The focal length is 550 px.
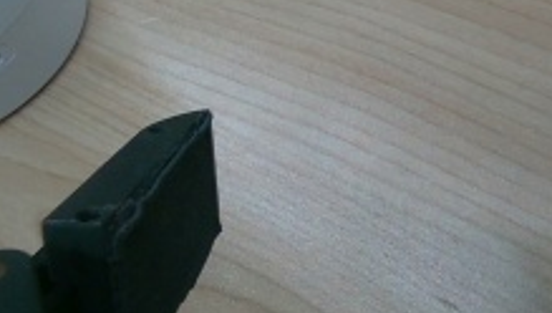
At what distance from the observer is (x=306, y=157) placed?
0.141 m

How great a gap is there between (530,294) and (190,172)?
7.9 centimetres

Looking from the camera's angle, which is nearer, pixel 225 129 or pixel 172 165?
pixel 172 165

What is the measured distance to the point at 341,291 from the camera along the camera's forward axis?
0.125 m

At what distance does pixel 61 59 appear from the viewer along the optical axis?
6.49 inches

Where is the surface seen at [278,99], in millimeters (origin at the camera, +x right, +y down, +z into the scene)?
(1, -15, 150)

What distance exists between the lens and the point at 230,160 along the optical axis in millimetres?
145

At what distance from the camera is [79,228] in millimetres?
68

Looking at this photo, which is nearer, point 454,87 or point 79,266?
point 79,266

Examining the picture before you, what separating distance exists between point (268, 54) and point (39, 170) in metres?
0.067

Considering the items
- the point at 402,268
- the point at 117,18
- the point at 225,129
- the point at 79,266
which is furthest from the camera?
the point at 117,18

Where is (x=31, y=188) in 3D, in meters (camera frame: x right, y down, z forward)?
(-0.061, 0.007, 0.153)

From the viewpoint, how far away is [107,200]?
7.3cm

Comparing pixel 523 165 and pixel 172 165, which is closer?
pixel 172 165

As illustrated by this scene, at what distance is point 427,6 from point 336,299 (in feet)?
0.284

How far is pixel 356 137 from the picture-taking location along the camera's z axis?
14.0 centimetres

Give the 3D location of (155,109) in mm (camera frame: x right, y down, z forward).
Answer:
(-32, -13, 156)

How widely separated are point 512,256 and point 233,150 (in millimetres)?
73

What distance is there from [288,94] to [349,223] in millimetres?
40

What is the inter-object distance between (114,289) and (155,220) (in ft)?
0.034

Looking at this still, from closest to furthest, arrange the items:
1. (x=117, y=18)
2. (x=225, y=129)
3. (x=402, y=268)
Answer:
1. (x=402, y=268)
2. (x=225, y=129)
3. (x=117, y=18)

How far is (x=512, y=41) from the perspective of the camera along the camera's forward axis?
143 mm

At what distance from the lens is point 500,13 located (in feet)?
0.485
